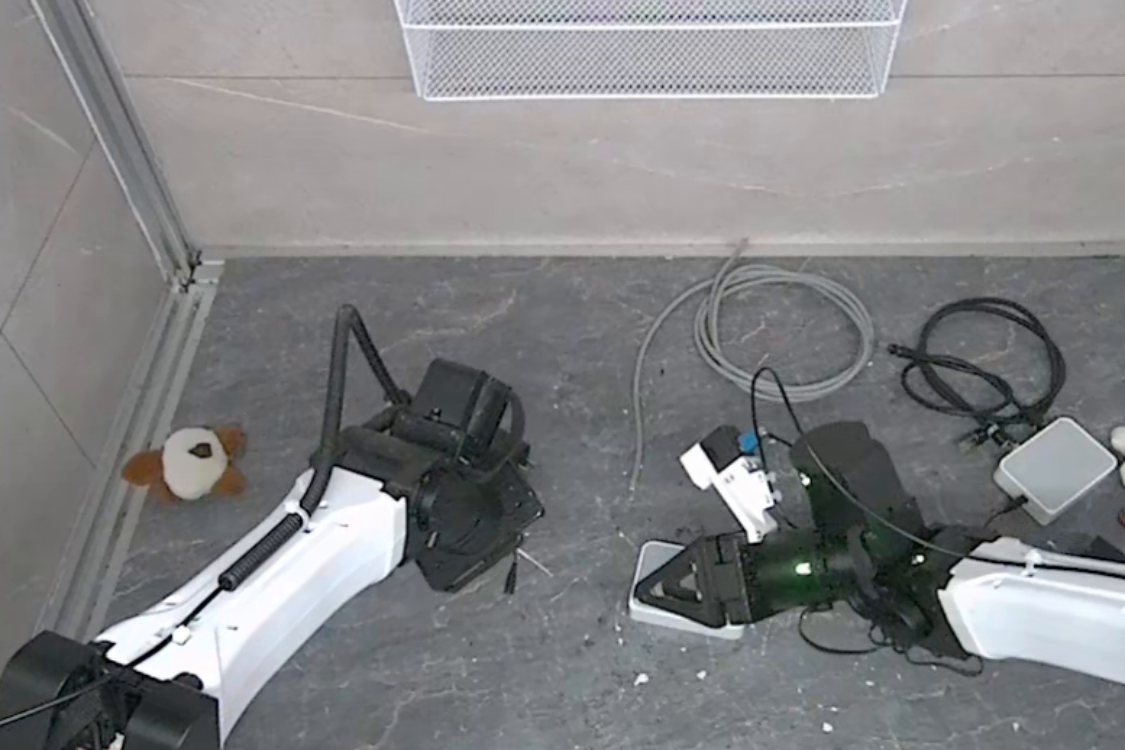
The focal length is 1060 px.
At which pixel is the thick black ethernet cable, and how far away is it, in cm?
(988, 359), 113.1 cm
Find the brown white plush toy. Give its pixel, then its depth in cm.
(193, 464), 101.4 cm
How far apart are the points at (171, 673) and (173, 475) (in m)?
0.602
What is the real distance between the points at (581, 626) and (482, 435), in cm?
29.0
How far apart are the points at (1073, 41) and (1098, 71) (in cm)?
4.8
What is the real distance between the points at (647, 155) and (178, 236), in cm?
55.7
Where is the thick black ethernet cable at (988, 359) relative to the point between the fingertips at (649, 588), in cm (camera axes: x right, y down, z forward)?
36.7, -17.9, 28.5
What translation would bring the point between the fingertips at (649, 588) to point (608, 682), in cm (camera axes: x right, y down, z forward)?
-3.4, 9.5, 6.1
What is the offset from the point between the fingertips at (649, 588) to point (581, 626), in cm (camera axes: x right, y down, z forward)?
-5.9, 5.5, 9.2
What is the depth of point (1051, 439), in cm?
104.5
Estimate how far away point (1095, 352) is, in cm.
115.1
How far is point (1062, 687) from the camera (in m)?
0.907
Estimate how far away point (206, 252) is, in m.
1.257
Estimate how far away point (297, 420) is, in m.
1.085
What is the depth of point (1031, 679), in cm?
90.7
